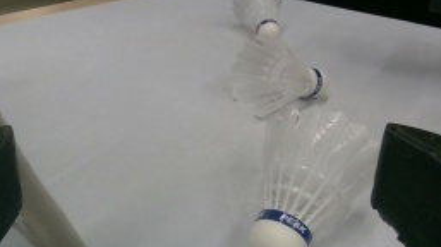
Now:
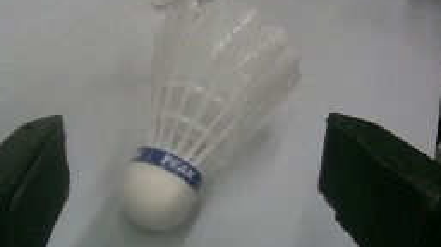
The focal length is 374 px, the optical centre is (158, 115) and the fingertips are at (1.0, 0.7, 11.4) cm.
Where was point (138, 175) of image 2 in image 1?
[261, 229]
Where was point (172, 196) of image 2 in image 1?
[289, 244]
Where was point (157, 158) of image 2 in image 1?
[276, 216]
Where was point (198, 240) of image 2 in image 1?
out of view
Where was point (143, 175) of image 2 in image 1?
[265, 228]
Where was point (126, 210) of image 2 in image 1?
out of view
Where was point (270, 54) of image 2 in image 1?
[356, 143]
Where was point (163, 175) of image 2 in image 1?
[282, 228]
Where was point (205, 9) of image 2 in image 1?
[303, 113]
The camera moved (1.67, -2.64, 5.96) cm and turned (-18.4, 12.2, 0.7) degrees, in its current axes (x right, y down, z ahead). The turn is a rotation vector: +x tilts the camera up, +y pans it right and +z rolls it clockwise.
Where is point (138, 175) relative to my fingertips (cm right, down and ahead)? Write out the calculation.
In image 1: (261, 229)
Lens distortion: small
Corrected for the turn = (261, 229) rotated by (18.4, -12.2, -0.7) degrees = (176, 103)
Parallax in y = 103 - 175 = -72 px
Pixels from centre = 103 - 115 = -12 px
Depth = (focal length * move down - pixels from centre * move ahead) / parallax = (374 * (-2.64) - (-12) * 5.96) / (-72) = (-987.36 - (-71.52)) / (-72) = -915.84 / (-72) = 12.7 cm
Right of the camera = (x - centre x) * depth / focal length = (138 - 158) * 12.7 / 374 = -0.7 cm
Down from the camera = (y - centre y) * depth / focal length = (175 - 115) * 12.7 / 374 = 2.0 cm
Offset = (right, down, depth) - fingertips = (-0.7, 2.0, 12.7) - (1.0, 0.7, 11.4) = (-1.7, 1.3, 1.3) cm
Would closing now pinch that exact spot? maybe
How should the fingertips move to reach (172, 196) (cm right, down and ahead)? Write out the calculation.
In image 1: (289, 244)
Lens distortion: small
Corrected for the turn = (289, 244) rotated by (18.4, -12.2, -0.7) degrees = (200, 115)
Parallax in y = 115 - 196 = -81 px
Pixels from centre = 115 - 115 = 0 px
Depth = (focal length * move down - pixels from centre * move ahead) / parallax = (374 * (-2.64) - 0 * 5.96) / (-81) = (-987.36 - 0) / (-81) = -987.36 / (-81) = 12.2 cm
Right of the camera = (x - centre x) * depth / focal length = (172 - 158) * 12.2 / 374 = 0.5 cm
Down from the camera = (y - centre y) * depth / focal length = (196 - 115) * 12.2 / 374 = 2.6 cm
Offset = (right, down, depth) - fingertips = (0.5, 2.6, 12.2) - (1.0, 0.7, 11.4) = (-0.5, 1.9, 0.8) cm
Would closing now pinch that exact spot? no
